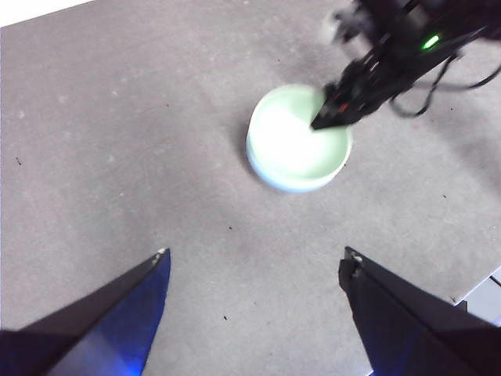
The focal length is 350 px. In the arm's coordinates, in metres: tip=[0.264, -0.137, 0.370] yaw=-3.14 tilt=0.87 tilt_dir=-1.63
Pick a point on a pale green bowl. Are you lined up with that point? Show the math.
Pale green bowl: pixel (298, 158)
Where the gripper would land if lowered straight down: (236, 349)
Offset right in the image ≈ 0.080 m
Offset up in the image ≈ 0.241 m
Image right, in the arm's axes = (cos(yaw), sin(yaw)) = (cos(-3.14), sin(-3.14)) = (-1.000, -0.002)
Image up, in the arm's axes = (-sin(yaw), cos(yaw)) = (0.002, -1.000)
Move = offset right * image right + offset up * image up = 0.080 * (-1.000, -0.002) + 0.241 * (0.002, -1.000) = (-0.080, -0.241) m
New position = tip + move = (0.264, -0.137) + (-0.080, -0.241) = (0.184, -0.378) m
Distance to move = sqrt((-0.080)^2 + (-0.241)^2) = 0.254 m
Lined up (within 0.02 m)? 0.254 >= 0.02, so no
